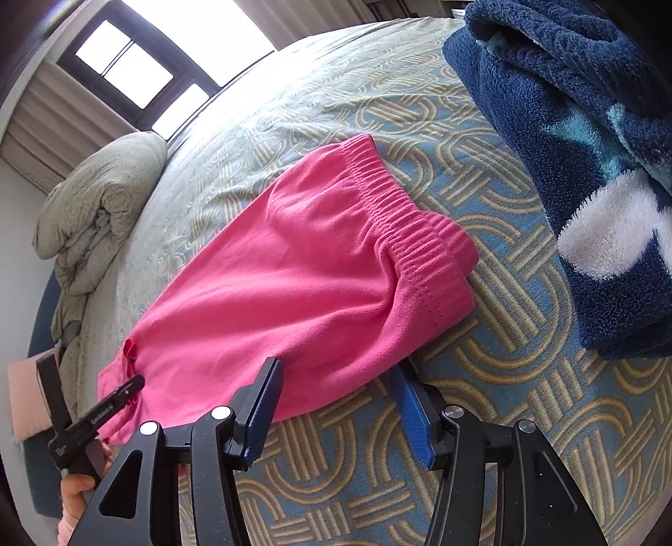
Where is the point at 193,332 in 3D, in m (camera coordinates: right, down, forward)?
(-0.113, 0.032, 0.180)

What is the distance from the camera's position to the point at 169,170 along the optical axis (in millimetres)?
637

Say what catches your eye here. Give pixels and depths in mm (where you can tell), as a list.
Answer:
- elastic waistband (412,214): 112 mm
- window (126,72)
- fluffy navy blanket (588,168)

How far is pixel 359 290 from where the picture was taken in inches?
4.76

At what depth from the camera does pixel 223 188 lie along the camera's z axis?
0.295 m

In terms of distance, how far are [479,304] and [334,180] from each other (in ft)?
0.378

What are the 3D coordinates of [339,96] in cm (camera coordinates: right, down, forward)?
(0.3, -24.4, 25.4)

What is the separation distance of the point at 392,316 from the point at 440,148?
12.8 centimetres

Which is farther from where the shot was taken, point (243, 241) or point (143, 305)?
point (143, 305)

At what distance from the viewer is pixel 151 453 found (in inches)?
1.96

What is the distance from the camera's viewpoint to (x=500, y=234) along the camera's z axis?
111 mm

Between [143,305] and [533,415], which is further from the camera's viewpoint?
[143,305]

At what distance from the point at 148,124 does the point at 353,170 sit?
247.6 cm

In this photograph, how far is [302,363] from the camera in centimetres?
11.7

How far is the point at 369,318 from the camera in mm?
113

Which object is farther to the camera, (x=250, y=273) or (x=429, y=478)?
(x=250, y=273)

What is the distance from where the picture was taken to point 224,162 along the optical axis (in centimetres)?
34.6

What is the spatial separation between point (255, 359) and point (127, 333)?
374 mm
